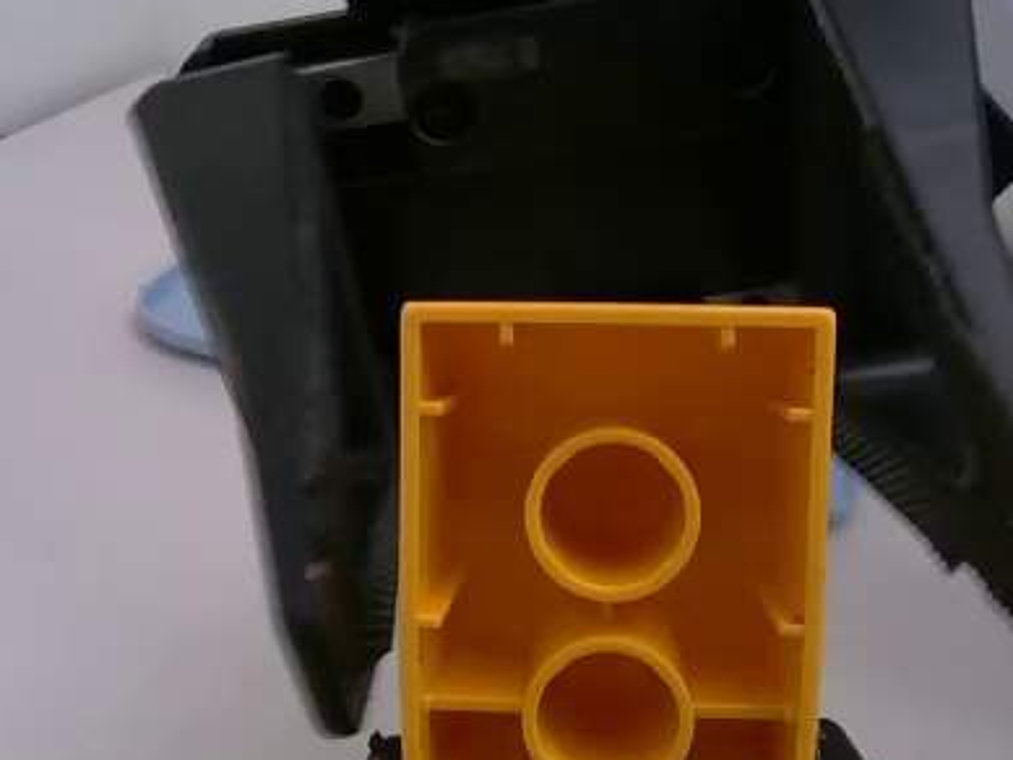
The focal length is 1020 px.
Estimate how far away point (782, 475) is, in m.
0.083
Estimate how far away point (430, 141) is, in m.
0.140
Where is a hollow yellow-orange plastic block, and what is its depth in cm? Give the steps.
Pixel: (618, 461)
Opposite edges: (402, 671), (818, 674)
Size in the image = sqrt((818 - 402)**2 + (674 - 671)**2) = 416 px
Physical size ~ 3.3 cm
Depth = focal length * physical size / size in the image = 1020 * 3.3 / 416 = 8.1 cm
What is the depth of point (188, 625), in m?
0.348
